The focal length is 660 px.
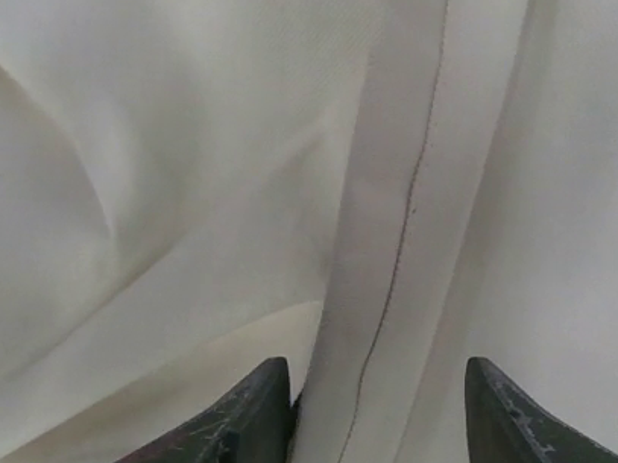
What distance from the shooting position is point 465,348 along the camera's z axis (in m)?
0.170

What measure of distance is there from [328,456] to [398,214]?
0.066m

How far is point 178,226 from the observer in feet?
0.596

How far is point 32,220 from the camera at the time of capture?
0.185 m

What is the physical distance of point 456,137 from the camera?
0.158 metres

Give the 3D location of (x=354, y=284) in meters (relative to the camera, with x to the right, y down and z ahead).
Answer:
(0.012, 0.014, 0.166)

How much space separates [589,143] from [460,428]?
84 mm

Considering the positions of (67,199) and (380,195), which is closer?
(380,195)

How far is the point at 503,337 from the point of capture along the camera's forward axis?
0.170m

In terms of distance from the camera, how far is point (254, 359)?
6.92 inches

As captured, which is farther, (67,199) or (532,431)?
(67,199)

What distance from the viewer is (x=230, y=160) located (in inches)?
7.04

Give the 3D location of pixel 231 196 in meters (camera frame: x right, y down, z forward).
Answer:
(-0.020, -0.009, 0.177)

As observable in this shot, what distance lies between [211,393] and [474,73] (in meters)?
0.108

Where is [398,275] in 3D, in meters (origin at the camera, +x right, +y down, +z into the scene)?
(0.023, 0.011, 0.165)

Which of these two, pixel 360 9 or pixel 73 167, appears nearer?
pixel 360 9

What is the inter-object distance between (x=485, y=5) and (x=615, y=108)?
4.3 centimetres

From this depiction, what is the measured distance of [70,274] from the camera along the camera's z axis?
186mm

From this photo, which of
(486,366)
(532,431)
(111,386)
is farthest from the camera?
(111,386)

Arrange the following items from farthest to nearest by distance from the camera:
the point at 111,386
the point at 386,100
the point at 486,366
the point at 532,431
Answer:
the point at 111,386 > the point at 386,100 > the point at 486,366 > the point at 532,431

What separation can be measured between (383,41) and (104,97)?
71 mm

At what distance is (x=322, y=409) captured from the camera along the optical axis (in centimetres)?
16.8

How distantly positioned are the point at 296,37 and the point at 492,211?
0.066 metres
